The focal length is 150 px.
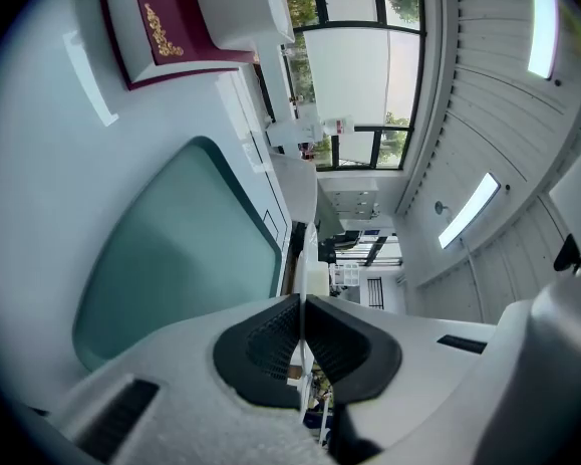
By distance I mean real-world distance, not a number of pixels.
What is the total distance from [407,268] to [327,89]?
387.5 cm

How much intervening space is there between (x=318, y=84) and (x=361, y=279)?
6.870 m

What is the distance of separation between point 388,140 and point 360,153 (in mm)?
633

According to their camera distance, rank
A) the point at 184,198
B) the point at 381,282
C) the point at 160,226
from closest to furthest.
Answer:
the point at 160,226, the point at 184,198, the point at 381,282

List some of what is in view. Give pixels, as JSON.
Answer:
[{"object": "plate", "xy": [303, 268]}]

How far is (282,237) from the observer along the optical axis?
0.465 metres

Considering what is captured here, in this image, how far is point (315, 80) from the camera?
1.700 metres

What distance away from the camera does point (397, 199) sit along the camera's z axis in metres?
3.139

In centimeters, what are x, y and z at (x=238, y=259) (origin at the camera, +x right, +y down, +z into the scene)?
(-8.5, 4.5, 24.2)

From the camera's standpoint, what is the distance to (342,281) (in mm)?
5974

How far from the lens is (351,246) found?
431.4 cm

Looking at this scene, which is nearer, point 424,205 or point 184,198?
point 184,198

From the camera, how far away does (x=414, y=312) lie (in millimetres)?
2301

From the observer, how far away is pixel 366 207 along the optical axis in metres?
2.937

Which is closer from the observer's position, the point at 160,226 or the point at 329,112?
the point at 160,226

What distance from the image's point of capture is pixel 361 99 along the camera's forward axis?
1.802 m

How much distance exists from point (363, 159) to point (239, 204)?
11.119ft

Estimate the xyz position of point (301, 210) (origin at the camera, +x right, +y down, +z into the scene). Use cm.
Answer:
(5.3, -10.6, 71.9)
